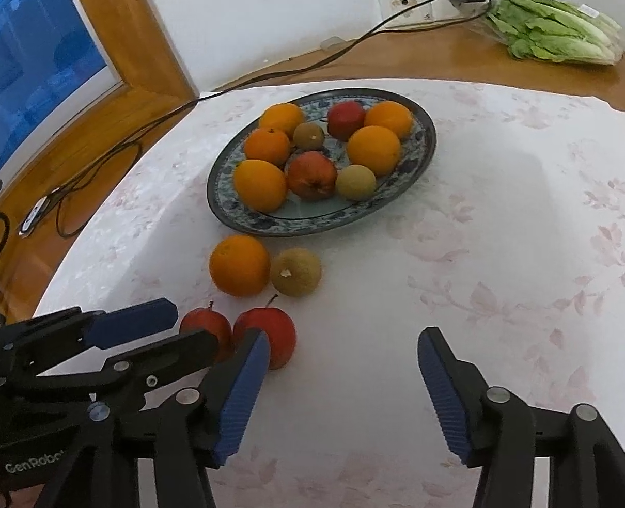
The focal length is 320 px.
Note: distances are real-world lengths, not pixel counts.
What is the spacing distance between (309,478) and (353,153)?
0.186m

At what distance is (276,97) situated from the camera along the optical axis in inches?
13.97

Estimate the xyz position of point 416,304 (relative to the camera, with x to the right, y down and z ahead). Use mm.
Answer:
(52, 26, 154)

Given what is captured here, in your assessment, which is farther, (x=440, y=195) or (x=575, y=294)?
(x=440, y=195)

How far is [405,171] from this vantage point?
19.6 cm

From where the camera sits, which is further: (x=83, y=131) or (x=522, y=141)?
(x=83, y=131)

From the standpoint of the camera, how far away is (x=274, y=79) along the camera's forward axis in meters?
0.403

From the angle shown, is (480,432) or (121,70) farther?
(121,70)

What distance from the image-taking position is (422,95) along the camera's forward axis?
268mm

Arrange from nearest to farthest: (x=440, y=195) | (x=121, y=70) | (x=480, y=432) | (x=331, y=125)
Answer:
(x=480, y=432), (x=440, y=195), (x=331, y=125), (x=121, y=70)

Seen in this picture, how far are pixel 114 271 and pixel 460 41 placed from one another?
1.663 feet

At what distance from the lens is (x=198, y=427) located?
0.227 feet

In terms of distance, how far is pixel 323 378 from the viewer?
147 millimetres

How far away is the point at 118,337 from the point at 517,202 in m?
0.248

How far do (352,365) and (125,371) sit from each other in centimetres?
10.2

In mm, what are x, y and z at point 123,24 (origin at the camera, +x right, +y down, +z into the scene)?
(-299, -342, 325)

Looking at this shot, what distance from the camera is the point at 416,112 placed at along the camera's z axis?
22.0cm

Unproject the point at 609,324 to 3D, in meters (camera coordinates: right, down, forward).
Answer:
(0.148, 0.037, 0.105)

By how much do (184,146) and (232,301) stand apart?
241 mm

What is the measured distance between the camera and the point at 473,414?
66 millimetres

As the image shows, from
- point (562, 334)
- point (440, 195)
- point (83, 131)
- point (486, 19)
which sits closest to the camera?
point (562, 334)

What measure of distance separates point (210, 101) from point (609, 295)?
501 millimetres

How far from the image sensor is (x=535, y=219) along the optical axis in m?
0.155
